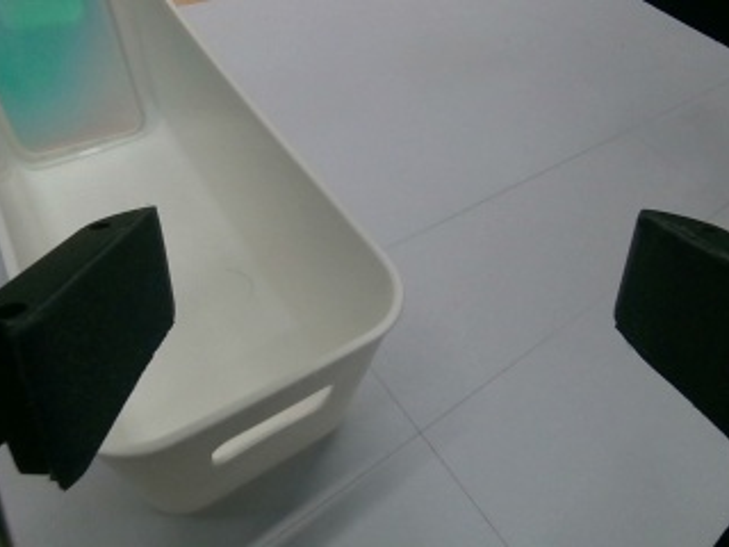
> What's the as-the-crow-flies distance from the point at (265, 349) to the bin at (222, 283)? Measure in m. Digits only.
0.044
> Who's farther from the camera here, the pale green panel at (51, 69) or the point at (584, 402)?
pale green panel at (51, 69)
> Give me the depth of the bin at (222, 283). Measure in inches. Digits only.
9.9
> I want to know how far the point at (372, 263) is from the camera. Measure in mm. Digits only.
159
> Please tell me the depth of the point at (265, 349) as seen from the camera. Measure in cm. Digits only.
23.3
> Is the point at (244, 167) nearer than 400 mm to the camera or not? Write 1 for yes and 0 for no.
1
